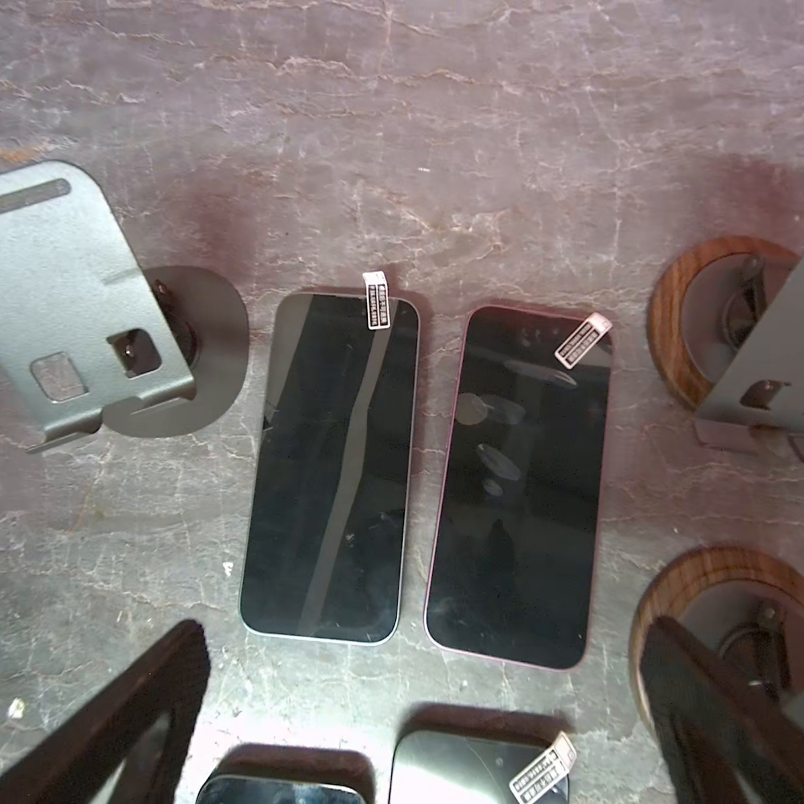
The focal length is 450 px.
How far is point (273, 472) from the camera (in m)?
0.21
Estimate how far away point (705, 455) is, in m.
0.21
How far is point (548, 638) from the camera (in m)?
0.19
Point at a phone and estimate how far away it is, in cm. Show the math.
Pixel: (509, 587)
Opposite edges: (445, 475), (598, 498)
Apparent span = √((598 - 445)² + (498 - 475)²) = 155 px
Real span ≈ 6.9 cm
Distance = focal length × real span / apparent span = 450 × 6.9 / 155 = 20.0 cm
